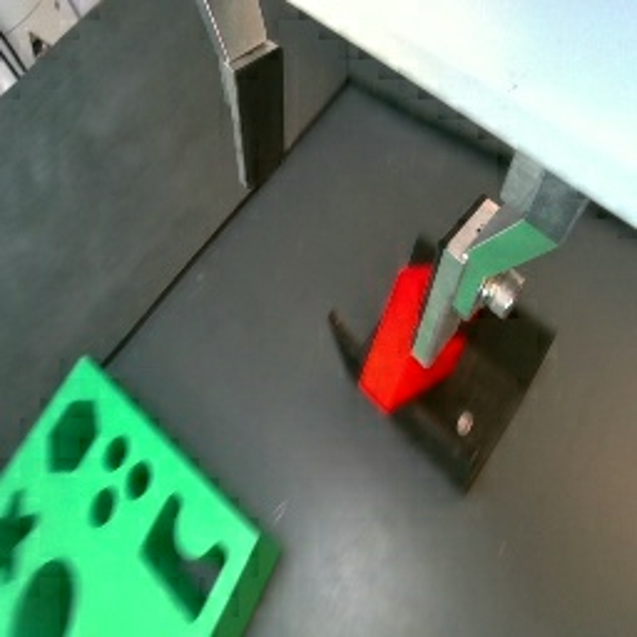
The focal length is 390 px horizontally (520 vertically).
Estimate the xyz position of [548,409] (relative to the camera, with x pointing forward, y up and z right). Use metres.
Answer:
(0.289, -0.049, 0.178)

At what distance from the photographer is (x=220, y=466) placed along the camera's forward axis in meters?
0.342

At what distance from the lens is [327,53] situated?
1.556 feet

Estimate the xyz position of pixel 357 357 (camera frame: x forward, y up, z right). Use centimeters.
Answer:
(28.2, -1.9, 3.3)

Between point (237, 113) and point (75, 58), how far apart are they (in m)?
0.352

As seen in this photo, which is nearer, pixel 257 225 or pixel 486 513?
pixel 486 513

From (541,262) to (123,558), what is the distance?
0.379m

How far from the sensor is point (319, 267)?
15.64 inches

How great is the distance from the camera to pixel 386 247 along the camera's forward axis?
0.385m

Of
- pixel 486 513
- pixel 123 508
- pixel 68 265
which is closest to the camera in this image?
pixel 486 513

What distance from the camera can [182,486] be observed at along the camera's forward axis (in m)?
0.290

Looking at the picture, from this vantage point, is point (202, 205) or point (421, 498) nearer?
point (421, 498)

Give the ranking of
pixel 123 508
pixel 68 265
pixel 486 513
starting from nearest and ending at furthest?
pixel 486 513 < pixel 123 508 < pixel 68 265

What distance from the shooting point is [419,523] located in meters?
0.284

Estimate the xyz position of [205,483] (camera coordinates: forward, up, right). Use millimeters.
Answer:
(286, -90, -78)

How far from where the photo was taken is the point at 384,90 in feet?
1.506

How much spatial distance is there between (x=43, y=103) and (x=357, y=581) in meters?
0.440

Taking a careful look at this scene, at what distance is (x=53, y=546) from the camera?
30.0cm

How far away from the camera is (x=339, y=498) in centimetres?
30.6

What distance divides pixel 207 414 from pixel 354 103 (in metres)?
0.327

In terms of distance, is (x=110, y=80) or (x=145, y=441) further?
(x=110, y=80)

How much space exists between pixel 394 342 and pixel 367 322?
0.129 m

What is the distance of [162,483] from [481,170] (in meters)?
0.364
